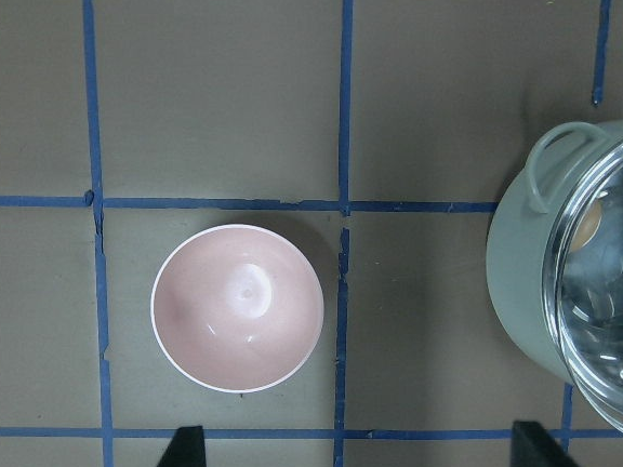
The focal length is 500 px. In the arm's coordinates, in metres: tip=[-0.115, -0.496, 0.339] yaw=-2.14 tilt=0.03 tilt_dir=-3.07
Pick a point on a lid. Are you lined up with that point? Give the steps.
Lid: at (601, 255)
Where the gripper would land: (321, 271)
Error right in the picture ~ 0.259 m
Error up in the picture ~ 0.018 m
Picture right, in the arm's axes = (cos(yaw), sin(yaw)) = (cos(-2.14), sin(-2.14)) = (-0.539, -0.842)
Picture up, in the arm's axes = (-sin(yaw), cos(yaw)) = (0.842, -0.539)
Move = error right * picture right + error up * picture up = 0.259 * (-0.539, -0.842) + 0.018 * (0.842, -0.539) = (-0.124, -0.228) m
Goal = tip + move = (-0.115, -0.496) + (-0.124, -0.228) = (-0.239, -0.724) m
Distance to move = sqrt((-0.124)**2 + (-0.228)**2) = 0.260 m
Lined up (within 0.02 m)? 0.260 >= 0.02, so no
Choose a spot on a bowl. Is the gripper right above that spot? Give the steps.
Bowl: at (239, 307)
Where the gripper would land: (321, 271)
Error right in the picture ~ -0.081 m
Error up in the picture ~ -0.034 m
Picture right, in the arm's axes = (cos(yaw), sin(yaw)) = (cos(-2.14), sin(-2.14)) = (-0.539, -0.842)
Picture up, in the arm's axes = (-sin(yaw), cos(yaw)) = (0.842, -0.539)
Move = error right * picture right + error up * picture up = -0.081 * (-0.539, -0.842) + (-0.034) * (0.842, -0.539) = (0.015, 0.087) m
Goal = tip + move = (-0.115, -0.496) + (0.015, 0.087) = (-0.100, -0.409) m
Distance to move = sqrt(0.015**2 + 0.087**2) = 0.088 m
Lined up (within 0.02 m)? 0.088 >= 0.02, so no
